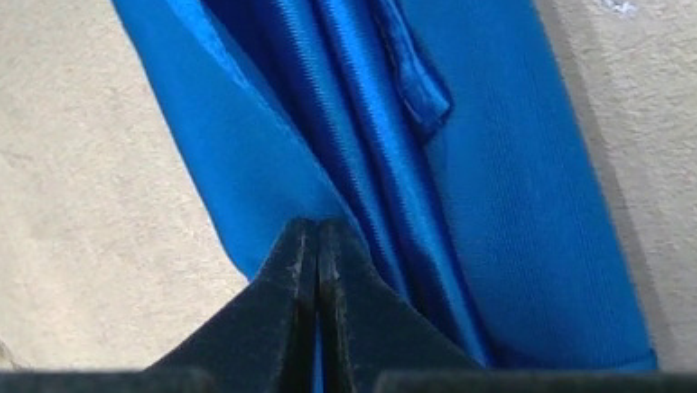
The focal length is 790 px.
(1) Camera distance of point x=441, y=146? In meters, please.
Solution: 0.130
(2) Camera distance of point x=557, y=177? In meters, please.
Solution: 0.123
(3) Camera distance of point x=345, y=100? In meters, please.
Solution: 0.131
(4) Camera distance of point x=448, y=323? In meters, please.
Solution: 0.133
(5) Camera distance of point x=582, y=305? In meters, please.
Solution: 0.126
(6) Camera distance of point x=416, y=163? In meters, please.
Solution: 0.130
